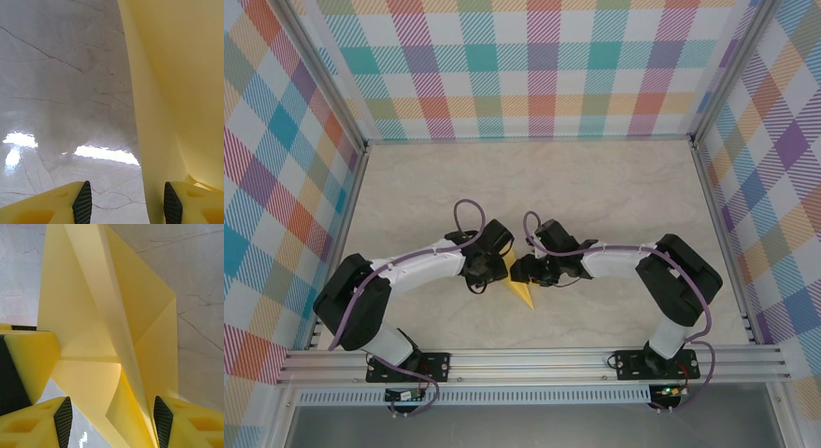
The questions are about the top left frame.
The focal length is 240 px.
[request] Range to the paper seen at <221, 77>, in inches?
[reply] 4.4
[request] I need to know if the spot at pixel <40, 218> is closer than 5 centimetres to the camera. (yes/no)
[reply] no
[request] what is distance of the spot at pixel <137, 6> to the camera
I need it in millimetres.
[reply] 98
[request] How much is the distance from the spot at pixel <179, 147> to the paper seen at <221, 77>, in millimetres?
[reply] 42
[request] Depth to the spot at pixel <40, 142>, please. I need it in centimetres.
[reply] 11.5
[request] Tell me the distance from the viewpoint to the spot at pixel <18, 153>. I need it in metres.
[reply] 0.115
